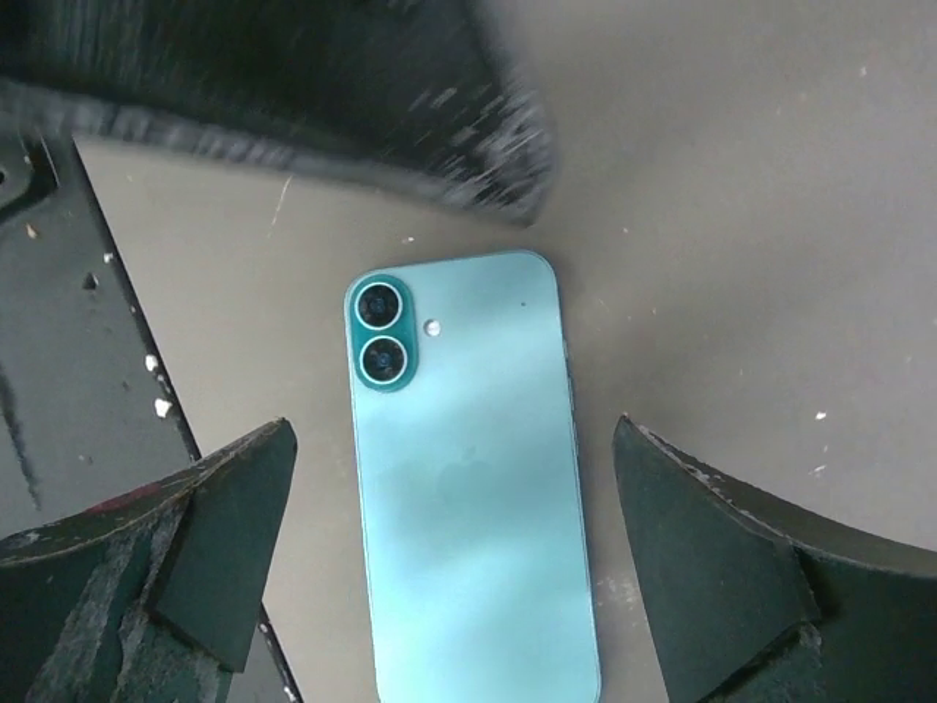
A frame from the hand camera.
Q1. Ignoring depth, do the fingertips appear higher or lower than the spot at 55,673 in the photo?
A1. In the photo, the fingertips appear higher than the spot at 55,673.

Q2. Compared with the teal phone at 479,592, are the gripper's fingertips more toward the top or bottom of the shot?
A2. The gripper's fingertips are nearer the top of the shot than the teal phone at 479,592.

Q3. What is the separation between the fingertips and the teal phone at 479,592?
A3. It measures 68 millimetres.

